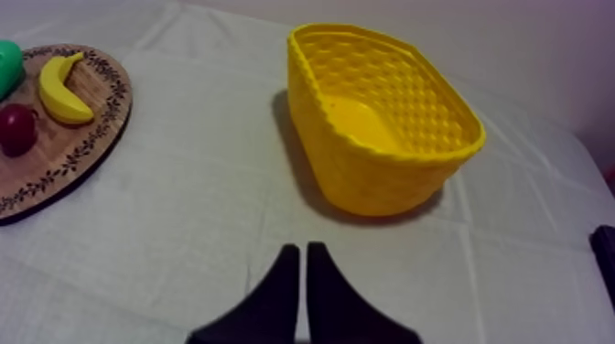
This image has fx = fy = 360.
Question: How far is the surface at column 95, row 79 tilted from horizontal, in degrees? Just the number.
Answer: 9

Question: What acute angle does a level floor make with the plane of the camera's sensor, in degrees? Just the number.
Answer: 45

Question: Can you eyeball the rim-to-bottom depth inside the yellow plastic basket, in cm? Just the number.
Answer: 10.1

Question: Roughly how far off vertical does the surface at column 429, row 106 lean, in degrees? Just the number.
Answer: 10

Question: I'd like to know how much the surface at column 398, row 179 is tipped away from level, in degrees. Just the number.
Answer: 84

